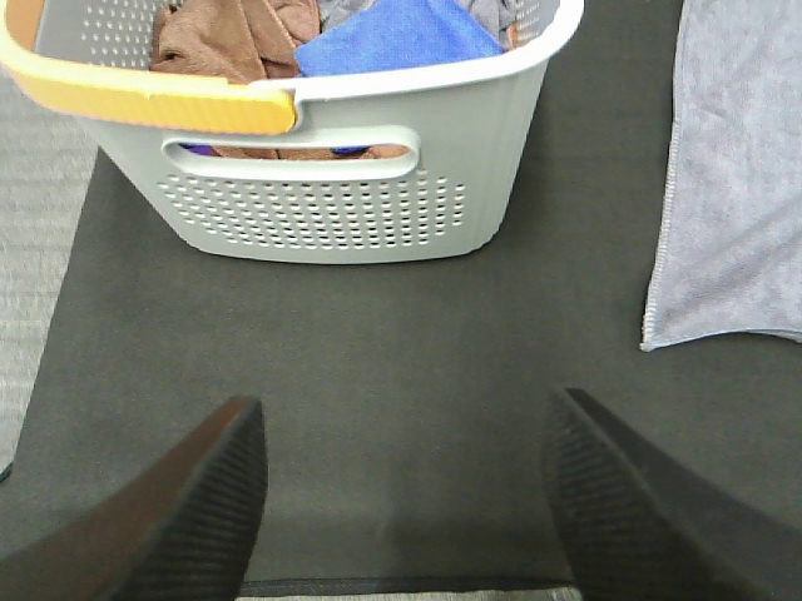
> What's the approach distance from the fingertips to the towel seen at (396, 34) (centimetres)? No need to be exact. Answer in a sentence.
Counting only the direction the gripper points, the towel seen at (396, 34) is ahead of the jaw tips by 34 centimetres.
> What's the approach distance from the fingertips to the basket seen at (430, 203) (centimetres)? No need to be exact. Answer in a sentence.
Counting only the direction the gripper points, the basket seen at (430, 203) is ahead of the jaw tips by 23 centimetres.
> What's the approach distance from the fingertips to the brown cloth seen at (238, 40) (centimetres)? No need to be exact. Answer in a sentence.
Counting only the direction the gripper points, the brown cloth seen at (238, 40) is ahead of the jaw tips by 36 centimetres.
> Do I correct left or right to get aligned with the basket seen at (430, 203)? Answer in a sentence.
Relative to my fingers, the basket seen at (430, 203) is on my right.
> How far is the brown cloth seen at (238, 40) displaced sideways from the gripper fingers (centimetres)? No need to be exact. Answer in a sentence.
Measured left/right from the fingertips, the brown cloth seen at (238, 40) sits 10 centimetres left.
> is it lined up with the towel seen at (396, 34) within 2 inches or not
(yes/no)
No
